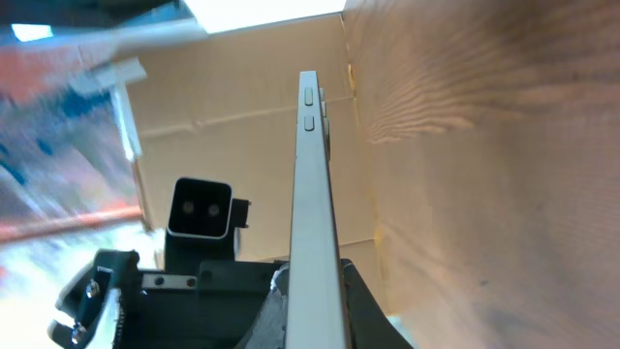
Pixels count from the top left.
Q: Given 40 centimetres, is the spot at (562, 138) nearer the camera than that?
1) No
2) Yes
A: 2
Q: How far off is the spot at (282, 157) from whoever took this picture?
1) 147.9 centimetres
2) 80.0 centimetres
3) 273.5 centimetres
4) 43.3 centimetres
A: 2
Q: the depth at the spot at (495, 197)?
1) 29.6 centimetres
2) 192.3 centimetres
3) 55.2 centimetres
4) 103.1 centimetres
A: 1
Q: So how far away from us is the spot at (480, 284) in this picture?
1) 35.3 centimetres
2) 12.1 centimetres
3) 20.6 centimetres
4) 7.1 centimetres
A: 1
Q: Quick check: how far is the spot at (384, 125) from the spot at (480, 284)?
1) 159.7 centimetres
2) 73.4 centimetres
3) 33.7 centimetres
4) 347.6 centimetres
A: 3
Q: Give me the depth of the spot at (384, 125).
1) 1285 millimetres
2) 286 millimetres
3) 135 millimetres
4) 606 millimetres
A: 4
